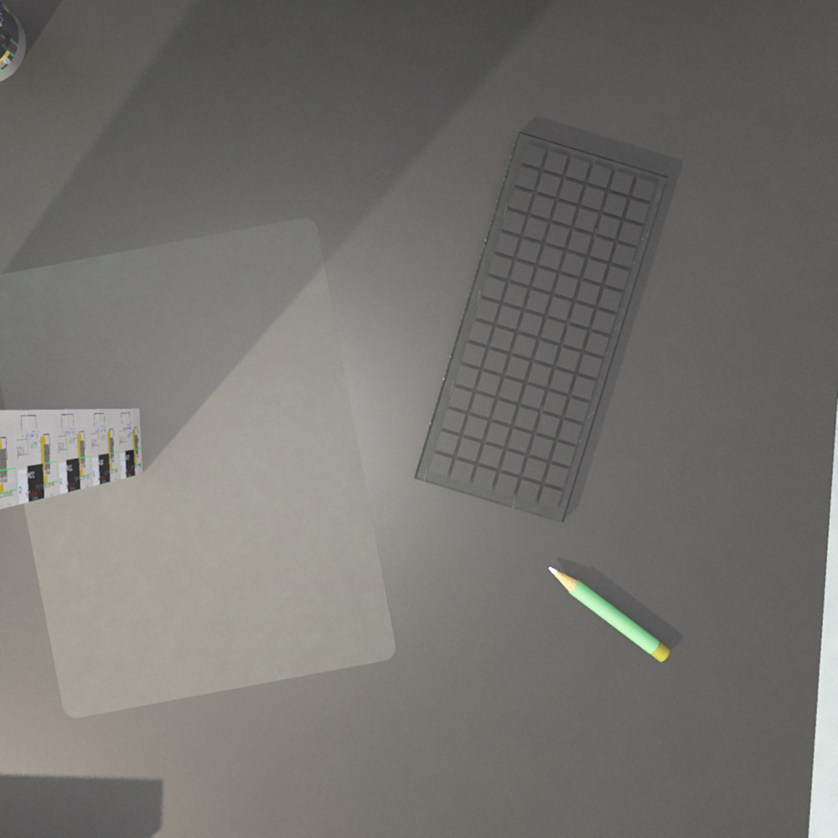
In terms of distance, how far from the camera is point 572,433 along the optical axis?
2.670ft

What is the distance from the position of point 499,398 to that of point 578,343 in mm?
80

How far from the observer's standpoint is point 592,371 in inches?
32.01

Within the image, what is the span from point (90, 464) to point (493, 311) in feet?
1.111

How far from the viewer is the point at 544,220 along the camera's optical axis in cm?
81.4

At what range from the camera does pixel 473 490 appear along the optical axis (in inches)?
32.18

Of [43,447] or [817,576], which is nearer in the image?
[43,447]

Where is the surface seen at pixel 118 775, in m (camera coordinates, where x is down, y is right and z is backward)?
(0.303, -0.255, -0.835)

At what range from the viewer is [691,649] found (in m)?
0.833

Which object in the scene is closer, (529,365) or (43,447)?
(43,447)

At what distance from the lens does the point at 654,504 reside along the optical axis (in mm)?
832

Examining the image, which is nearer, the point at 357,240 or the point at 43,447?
the point at 43,447

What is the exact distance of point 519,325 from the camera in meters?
0.815

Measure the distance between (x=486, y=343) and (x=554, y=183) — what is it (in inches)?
5.64

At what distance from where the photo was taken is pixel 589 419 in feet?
2.679

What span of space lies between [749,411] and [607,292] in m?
0.159

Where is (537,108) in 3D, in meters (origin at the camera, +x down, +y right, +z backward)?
(-0.261, 0.100, -0.827)
